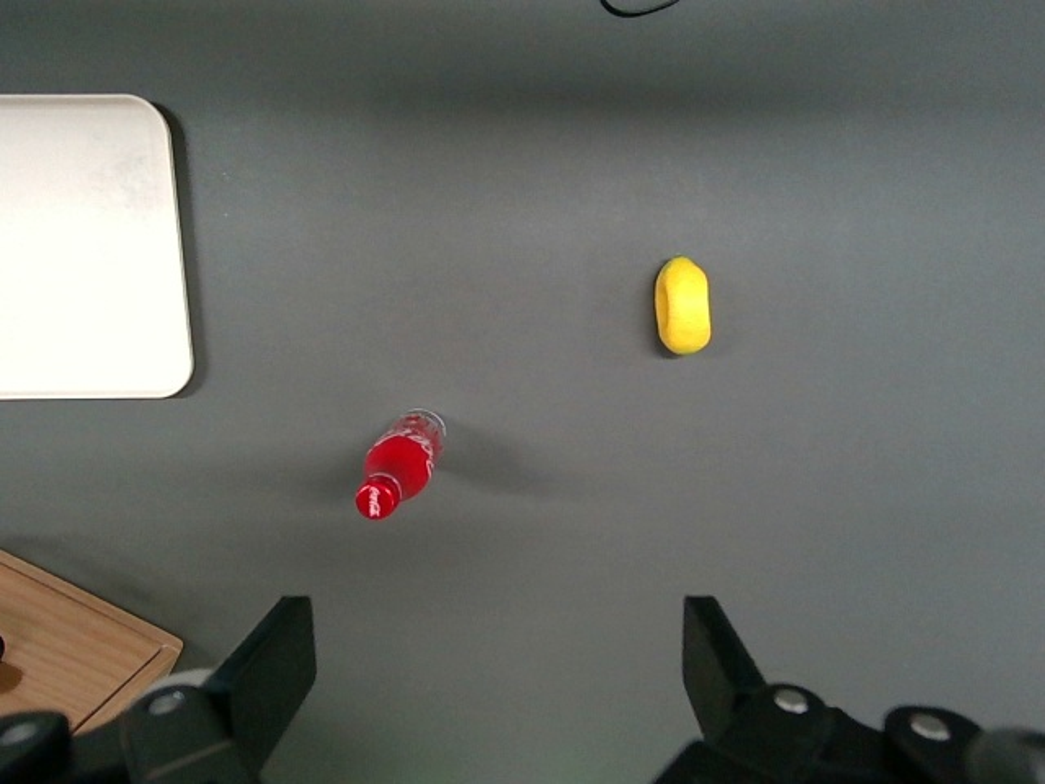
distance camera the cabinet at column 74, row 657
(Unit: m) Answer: Approx. 0.560 m
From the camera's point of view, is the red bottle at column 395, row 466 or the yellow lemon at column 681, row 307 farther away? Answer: The yellow lemon
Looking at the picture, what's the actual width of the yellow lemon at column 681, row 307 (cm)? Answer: Approx. 5.2 cm
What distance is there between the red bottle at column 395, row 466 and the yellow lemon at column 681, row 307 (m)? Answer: Approx. 0.275 m
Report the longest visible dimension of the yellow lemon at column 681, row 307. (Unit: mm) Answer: Approx. 89 mm
